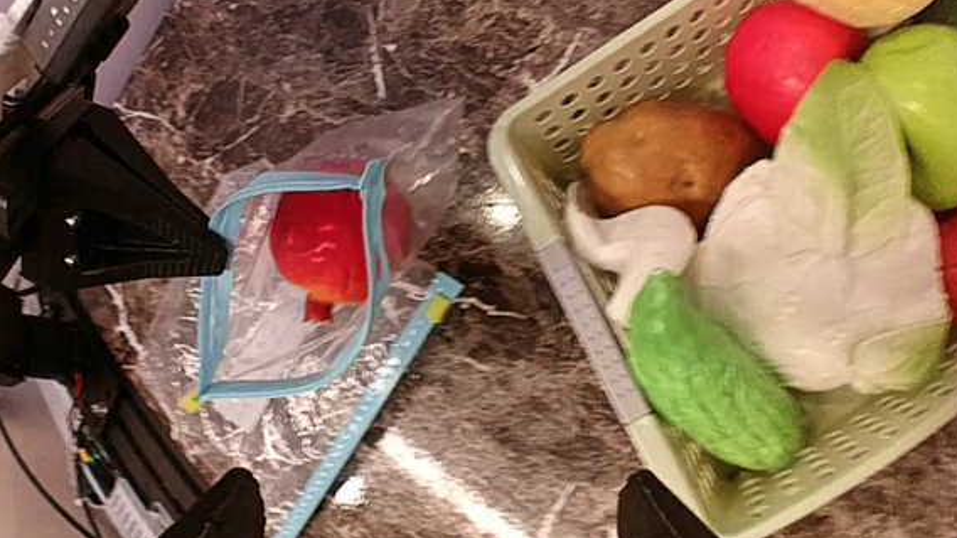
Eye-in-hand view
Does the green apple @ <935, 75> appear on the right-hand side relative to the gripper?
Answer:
yes
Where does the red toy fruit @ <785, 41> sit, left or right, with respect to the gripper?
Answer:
right
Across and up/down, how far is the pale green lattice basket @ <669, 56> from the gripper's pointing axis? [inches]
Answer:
right by 4.4 inches; up by 1.7 inches
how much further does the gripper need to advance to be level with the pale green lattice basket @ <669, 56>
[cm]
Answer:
20.6 centimeters
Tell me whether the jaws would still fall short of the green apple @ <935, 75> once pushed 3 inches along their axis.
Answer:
yes
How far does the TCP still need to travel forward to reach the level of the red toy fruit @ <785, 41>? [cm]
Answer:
16.7 centimeters
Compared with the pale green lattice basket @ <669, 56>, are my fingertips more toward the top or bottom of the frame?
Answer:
bottom
